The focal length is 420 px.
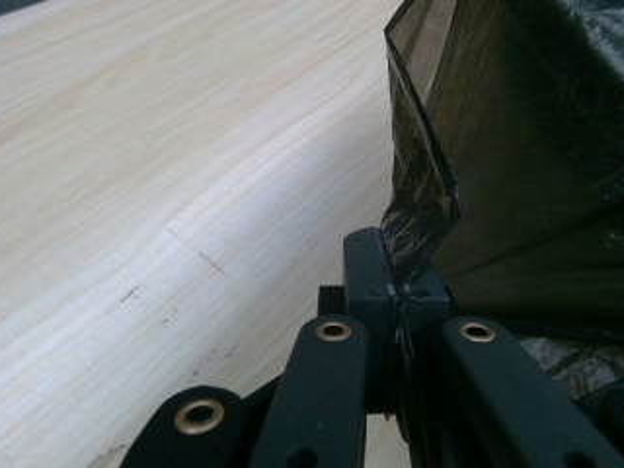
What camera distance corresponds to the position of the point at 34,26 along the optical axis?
0.346 meters

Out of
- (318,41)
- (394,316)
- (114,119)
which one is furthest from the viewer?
(318,41)

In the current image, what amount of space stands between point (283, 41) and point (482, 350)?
1.216ft

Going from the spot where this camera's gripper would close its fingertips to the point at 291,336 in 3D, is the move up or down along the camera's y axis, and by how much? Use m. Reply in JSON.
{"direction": "down", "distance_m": 0.052}

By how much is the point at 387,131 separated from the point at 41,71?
0.859 ft

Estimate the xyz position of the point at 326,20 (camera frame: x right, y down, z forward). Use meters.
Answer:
(0.015, -0.206, 0.405)

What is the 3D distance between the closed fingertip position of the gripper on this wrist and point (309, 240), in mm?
164

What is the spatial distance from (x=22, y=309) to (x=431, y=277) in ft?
0.755

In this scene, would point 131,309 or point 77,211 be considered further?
point 77,211

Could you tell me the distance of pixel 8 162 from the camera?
0.276 metres

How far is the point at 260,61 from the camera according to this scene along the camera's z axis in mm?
359

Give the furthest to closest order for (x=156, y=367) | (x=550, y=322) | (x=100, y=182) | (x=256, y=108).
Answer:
(x=256, y=108), (x=100, y=182), (x=156, y=367), (x=550, y=322)

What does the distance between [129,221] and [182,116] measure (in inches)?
3.74

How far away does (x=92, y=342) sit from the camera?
0.740ft

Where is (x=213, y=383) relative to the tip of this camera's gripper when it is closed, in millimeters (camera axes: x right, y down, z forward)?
(-69, 71, 112)

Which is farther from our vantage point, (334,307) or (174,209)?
(174,209)

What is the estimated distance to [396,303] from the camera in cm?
7.9

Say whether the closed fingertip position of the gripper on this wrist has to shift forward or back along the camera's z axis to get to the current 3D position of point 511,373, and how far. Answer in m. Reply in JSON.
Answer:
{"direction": "back", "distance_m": 0.054}

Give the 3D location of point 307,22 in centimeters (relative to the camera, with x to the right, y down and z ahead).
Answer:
(-0.4, -20.0, 39.8)

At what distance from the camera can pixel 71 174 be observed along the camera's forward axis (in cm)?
27.7

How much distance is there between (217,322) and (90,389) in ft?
0.221

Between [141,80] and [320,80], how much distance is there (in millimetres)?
141

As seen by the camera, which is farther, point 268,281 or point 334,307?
point 268,281

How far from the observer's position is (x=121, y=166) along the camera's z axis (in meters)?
0.285

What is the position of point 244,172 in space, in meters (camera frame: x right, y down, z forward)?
(-0.046, -0.043, 0.296)

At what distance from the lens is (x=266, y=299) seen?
0.250 metres

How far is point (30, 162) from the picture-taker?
0.278 metres
